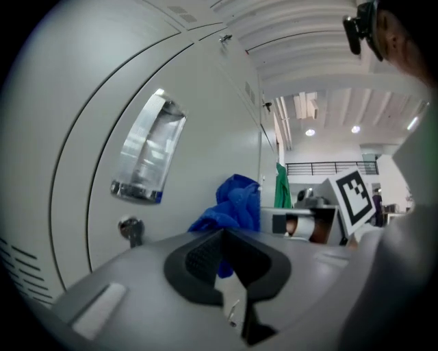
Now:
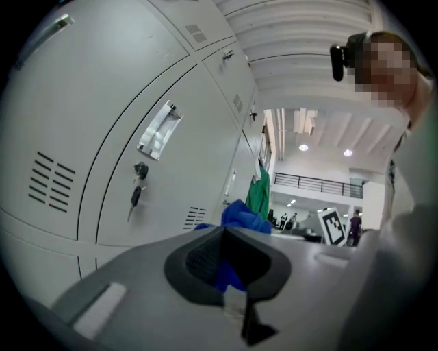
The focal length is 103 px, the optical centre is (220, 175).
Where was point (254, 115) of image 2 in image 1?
[268, 105]
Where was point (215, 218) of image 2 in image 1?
hidden
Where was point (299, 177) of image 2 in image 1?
[311, 164]
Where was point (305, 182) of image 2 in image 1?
[318, 168]
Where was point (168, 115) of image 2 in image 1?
[160, 114]
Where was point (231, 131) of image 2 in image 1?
[252, 127]
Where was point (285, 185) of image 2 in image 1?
[299, 174]
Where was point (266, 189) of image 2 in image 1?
[286, 184]
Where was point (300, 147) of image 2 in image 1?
[307, 133]
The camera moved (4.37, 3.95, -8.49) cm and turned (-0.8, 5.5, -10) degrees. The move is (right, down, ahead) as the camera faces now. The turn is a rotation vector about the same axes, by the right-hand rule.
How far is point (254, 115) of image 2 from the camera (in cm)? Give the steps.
In image 1: (268, 105)
Lens distortion: too large to triangulate
Depth ≈ 46.7 cm
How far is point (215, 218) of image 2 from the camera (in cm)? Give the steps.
In image 1: hidden, so can't triangulate
Depth ≈ 34.4 cm
